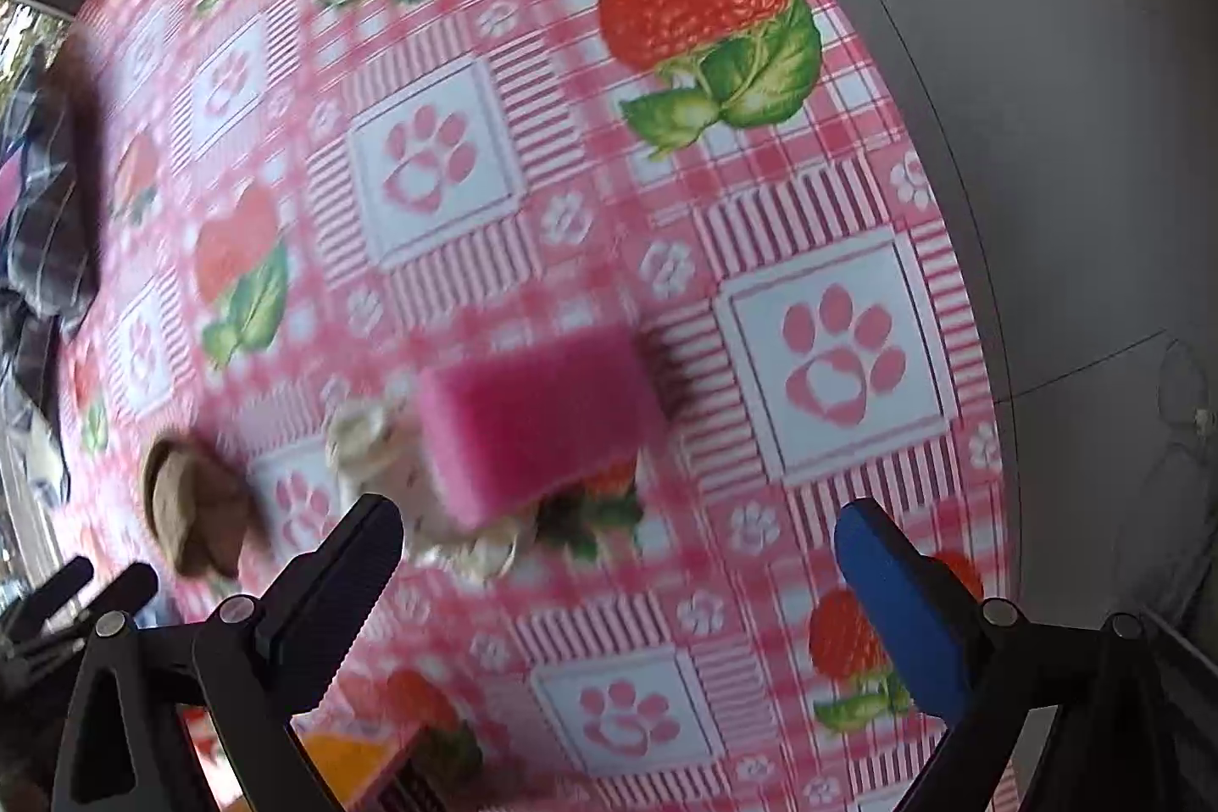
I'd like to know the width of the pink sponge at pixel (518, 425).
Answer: 4.0 cm
